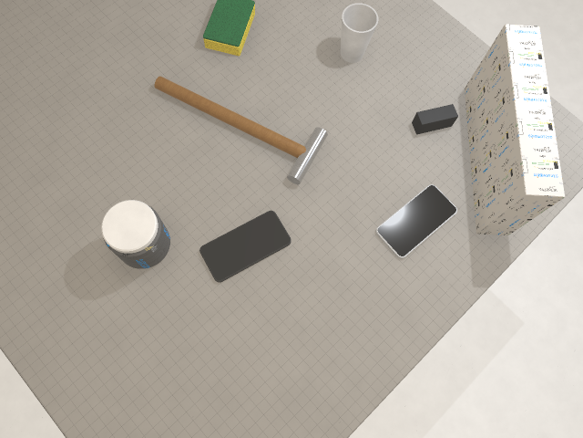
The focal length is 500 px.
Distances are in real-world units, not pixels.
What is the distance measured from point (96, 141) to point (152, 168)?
0.118 m

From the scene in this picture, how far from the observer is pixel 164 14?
3.315 feet

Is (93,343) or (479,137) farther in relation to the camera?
(479,137)

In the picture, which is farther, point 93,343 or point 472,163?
point 472,163

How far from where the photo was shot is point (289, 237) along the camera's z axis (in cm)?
85.5

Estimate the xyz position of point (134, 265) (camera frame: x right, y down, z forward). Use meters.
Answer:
(-0.253, 0.074, 0.805)

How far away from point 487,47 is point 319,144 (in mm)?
424

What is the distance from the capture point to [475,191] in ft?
2.939

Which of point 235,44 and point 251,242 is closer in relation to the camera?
point 251,242

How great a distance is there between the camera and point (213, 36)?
955 millimetres

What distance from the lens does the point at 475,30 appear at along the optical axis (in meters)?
2.132

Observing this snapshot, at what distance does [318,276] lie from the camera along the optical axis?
33.18 inches

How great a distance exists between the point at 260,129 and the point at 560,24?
1.880m

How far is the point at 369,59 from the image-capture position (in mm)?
993

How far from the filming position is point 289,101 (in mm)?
954

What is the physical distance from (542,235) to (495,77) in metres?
1.189

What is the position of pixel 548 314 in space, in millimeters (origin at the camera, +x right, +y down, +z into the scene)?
(893, 330, 1735)
